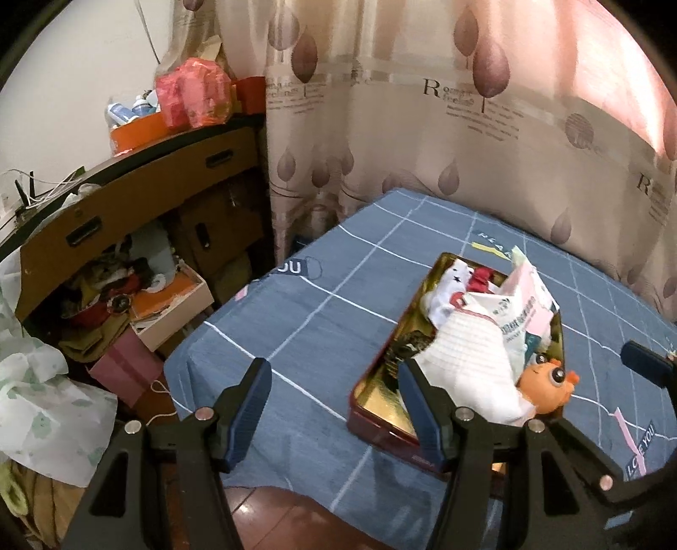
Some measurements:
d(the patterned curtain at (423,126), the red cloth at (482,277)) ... 42.4 cm
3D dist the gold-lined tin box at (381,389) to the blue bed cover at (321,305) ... 12.4 cm
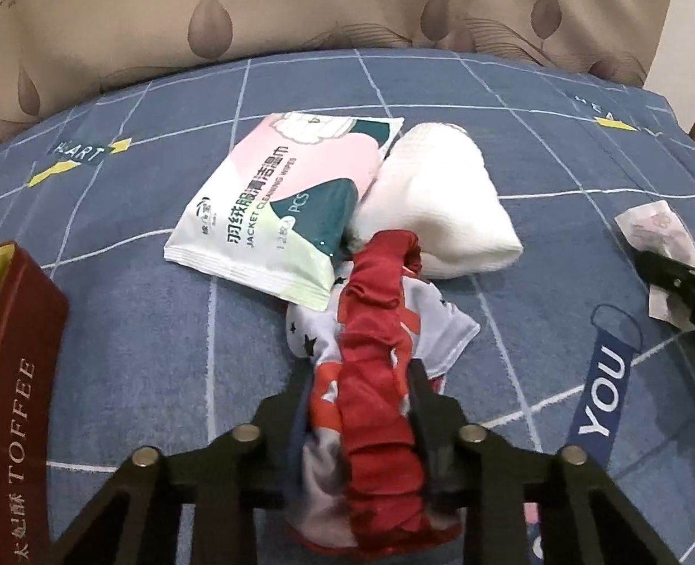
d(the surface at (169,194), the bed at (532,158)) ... 26.0 cm
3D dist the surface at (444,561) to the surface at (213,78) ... 41.9 cm
